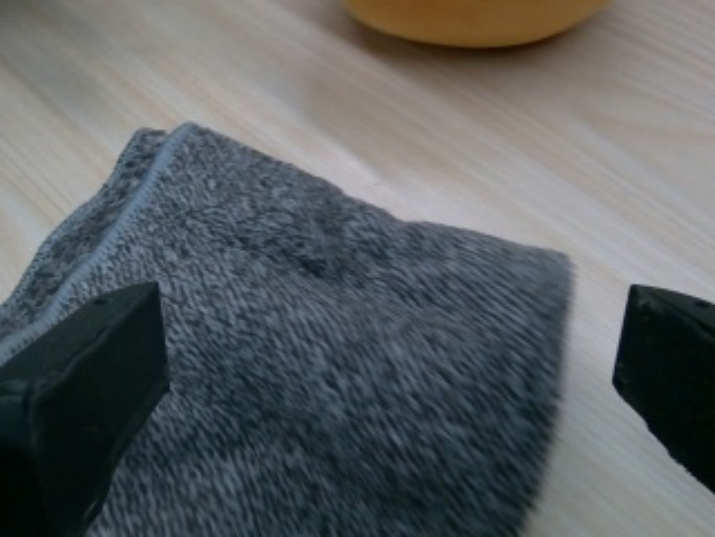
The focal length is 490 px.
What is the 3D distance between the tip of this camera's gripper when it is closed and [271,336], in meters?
0.036

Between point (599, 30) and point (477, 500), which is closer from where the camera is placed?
point (477, 500)

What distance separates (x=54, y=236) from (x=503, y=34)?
179 millimetres

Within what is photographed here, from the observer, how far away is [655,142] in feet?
0.618

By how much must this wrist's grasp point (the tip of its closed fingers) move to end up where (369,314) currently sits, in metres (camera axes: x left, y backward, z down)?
(0.003, -0.023, 0.006)

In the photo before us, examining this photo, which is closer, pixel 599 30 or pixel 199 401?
pixel 199 401

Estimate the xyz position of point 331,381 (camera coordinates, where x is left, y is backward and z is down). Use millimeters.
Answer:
(7, -125, 29)

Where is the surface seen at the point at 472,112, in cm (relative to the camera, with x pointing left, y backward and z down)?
(-4.6, -19.4, -6.2)

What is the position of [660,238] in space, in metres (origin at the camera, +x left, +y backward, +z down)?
(-0.105, -0.171, -0.010)

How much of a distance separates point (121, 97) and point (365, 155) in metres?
0.105

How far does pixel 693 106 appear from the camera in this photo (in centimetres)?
19.6

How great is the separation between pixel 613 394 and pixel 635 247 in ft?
0.176

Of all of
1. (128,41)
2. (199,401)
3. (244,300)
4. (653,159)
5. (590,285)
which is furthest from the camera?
(128,41)

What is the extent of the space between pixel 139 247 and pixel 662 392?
13.9 cm

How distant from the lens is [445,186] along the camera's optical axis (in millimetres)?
179

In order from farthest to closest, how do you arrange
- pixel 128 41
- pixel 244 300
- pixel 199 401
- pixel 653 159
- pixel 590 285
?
pixel 128 41, pixel 653 159, pixel 590 285, pixel 244 300, pixel 199 401

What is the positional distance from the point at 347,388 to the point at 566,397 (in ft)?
0.229

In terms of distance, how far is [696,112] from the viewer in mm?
194

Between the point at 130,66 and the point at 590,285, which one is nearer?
the point at 590,285

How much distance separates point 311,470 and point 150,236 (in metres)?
0.086

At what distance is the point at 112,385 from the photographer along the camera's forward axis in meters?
0.070

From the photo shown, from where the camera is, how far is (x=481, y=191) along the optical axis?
179mm

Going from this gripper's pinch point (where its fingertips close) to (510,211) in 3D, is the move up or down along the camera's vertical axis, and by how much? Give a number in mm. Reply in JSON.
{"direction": "up", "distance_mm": 27}

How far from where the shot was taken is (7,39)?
0.694 feet

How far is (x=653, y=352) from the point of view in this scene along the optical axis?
8.3 centimetres

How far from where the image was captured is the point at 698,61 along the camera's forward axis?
0.206 meters

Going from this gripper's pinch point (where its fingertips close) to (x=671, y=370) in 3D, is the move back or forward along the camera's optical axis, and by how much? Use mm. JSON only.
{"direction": "back", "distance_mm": 33}
